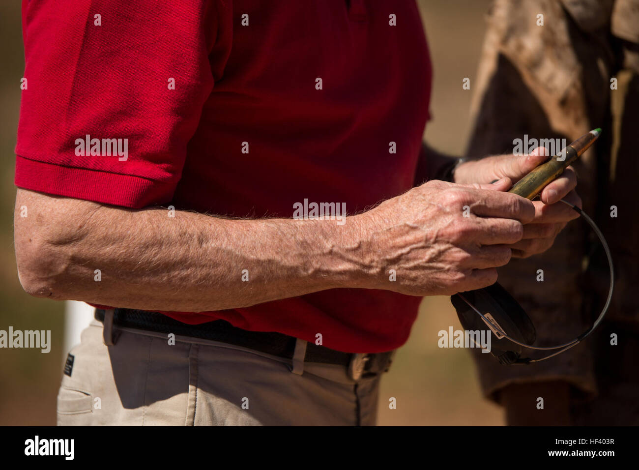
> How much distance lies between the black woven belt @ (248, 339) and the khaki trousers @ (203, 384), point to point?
Approximately 5.4 cm.
